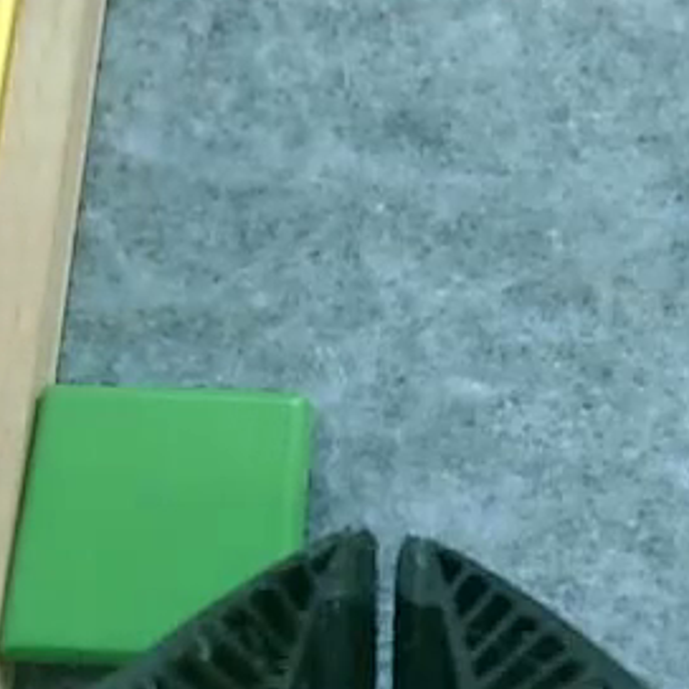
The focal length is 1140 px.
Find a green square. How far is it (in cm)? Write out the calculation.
Position in the image: (155, 520)
Opposite edges: (21, 521), (304, 533)
Size in pixels = sqrt((304 - 21)^2 + (533 - 521)^2) = 283 px
Physical size ≈ 3.6 cm
Depth = focal length * physical size / size in pixels = 1140 * 3.6 / 283 = 14.5 cm
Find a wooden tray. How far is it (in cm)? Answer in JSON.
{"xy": [67, 120], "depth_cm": 16.5}
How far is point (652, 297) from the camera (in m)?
0.163
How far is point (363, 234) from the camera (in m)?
0.166
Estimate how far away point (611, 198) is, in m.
0.167
